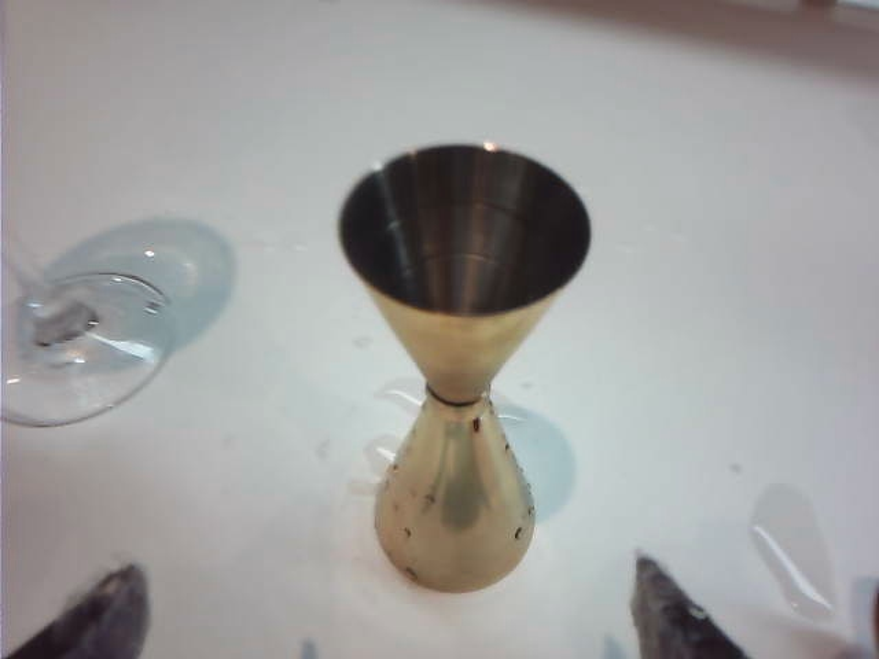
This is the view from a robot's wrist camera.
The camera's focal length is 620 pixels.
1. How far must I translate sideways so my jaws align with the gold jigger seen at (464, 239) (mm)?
right 11 mm
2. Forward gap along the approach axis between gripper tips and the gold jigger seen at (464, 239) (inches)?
about 2.1 in
